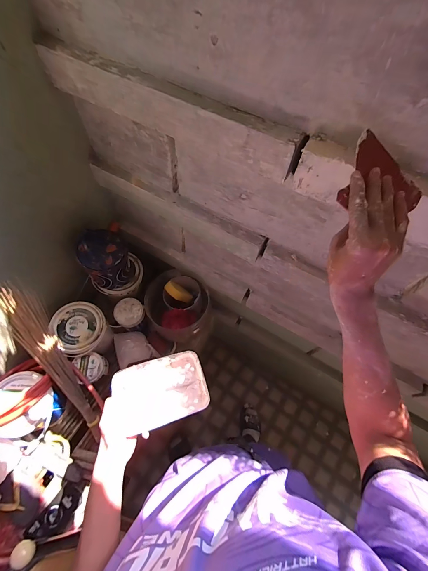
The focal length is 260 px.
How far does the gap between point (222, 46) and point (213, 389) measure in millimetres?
1449

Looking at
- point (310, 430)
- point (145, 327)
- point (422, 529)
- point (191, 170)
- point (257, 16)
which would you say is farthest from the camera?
point (310, 430)

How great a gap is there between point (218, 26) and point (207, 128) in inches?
5.11

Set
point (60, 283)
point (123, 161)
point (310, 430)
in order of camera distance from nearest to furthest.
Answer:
point (123, 161), point (60, 283), point (310, 430)

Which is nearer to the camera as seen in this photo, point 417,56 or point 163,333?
point 417,56

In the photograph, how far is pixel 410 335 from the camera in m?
0.604

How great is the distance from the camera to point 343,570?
0.662 ft

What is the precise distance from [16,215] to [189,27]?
58.0 cm

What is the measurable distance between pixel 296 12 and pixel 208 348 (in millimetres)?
1385

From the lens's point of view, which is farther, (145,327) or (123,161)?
(145,327)

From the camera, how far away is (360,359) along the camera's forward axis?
1.187 ft

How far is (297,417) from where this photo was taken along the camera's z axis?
57.38 inches

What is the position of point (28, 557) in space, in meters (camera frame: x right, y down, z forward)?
(-0.364, 0.533, 0.504)

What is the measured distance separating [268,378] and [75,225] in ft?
4.174

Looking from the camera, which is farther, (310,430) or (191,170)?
(310,430)

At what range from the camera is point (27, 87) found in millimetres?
541

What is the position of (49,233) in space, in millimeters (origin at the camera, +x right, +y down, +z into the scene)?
(-490, -155, 764)

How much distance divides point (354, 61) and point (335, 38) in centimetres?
3.6

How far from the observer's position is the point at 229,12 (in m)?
0.354

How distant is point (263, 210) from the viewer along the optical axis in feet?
1.972

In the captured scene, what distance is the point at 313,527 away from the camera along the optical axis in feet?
0.876

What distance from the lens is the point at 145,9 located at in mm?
401

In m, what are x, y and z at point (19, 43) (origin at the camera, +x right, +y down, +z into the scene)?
(-0.374, -0.466, 0.495)
